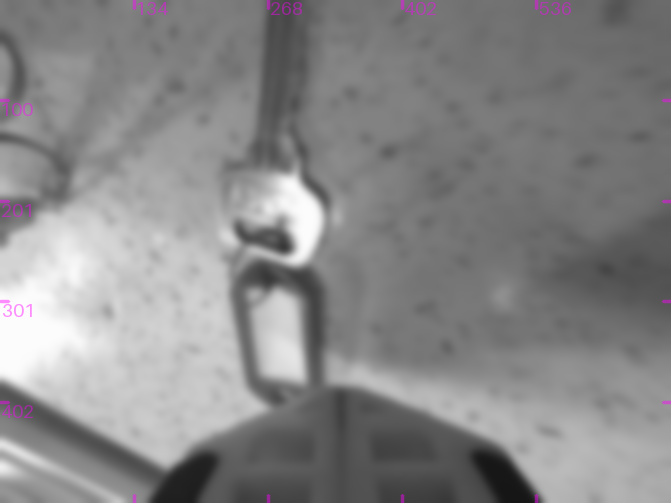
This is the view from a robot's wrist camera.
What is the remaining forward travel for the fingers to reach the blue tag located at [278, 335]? approx. 1.6 centimeters
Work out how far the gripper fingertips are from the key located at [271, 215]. approx. 4.6 centimeters
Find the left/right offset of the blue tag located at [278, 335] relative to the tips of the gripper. left: 1.6 centimeters
